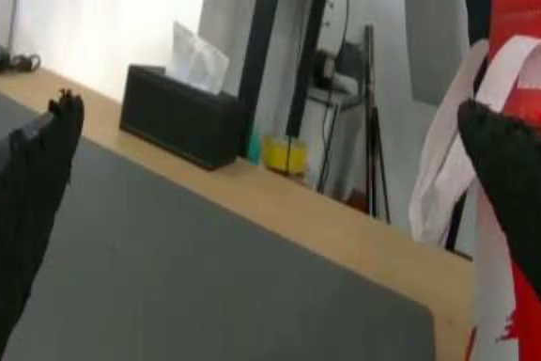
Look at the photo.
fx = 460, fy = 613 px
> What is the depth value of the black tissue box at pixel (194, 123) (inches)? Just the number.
32
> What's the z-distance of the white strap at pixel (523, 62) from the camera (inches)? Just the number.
10
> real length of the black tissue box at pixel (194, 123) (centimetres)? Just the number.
23
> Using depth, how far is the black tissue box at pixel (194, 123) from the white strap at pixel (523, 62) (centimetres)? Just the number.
60
